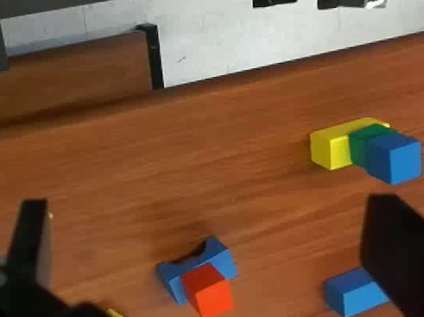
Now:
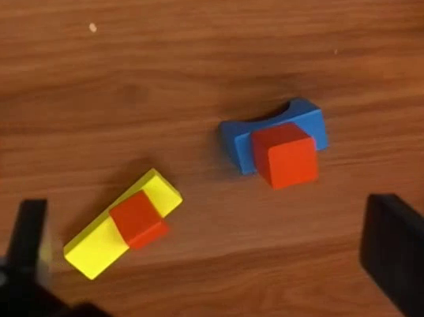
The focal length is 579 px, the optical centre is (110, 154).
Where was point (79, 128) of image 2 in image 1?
hidden
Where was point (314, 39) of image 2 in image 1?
[215, 193]
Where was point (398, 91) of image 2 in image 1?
[282, 217]
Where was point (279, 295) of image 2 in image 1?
out of view
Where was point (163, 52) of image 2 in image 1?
[105, 223]
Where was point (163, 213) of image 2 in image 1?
out of view
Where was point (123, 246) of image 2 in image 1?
out of view
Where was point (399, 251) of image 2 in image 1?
on the gripper
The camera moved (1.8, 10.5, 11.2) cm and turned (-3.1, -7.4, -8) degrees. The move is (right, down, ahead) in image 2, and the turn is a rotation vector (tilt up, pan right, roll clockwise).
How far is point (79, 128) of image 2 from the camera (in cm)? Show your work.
Same point in image 1: hidden, so can't triangulate
Estimated depth ≈ 39.9 cm
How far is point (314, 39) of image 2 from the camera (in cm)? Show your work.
Same point in image 1: (215, 193)
Lens distortion: small
Without the rotation = (215, 193) rotated by (3.1, 7.4, 8) degrees = (289, 182)
Disparity in y = 182 − 39 = 143 px
Pixels from centre = 182 − 154 = 28 px
Depth = (focal length × move down − pixels from centre × move ahead) / disparity = (579 × 10.5 − 28 × 11.2) / 143 = (6079.5 − 313.6) / 143 = 5765.9 / 143 = 40.3 cm
